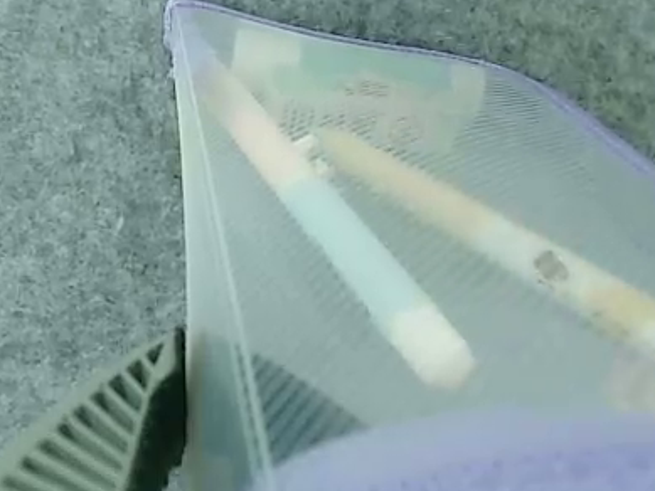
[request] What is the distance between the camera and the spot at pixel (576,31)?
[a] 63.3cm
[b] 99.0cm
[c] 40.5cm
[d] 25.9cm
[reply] [d] 25.9cm
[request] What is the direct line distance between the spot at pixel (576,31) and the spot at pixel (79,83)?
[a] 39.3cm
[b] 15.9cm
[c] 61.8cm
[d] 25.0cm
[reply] [b] 15.9cm
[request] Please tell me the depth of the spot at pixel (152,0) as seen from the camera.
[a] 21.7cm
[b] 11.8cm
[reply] [a] 21.7cm
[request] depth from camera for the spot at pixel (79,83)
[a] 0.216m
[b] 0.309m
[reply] [a] 0.216m
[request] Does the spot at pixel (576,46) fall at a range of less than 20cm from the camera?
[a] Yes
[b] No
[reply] [b] No
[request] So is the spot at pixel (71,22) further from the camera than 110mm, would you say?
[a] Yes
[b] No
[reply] [a] Yes
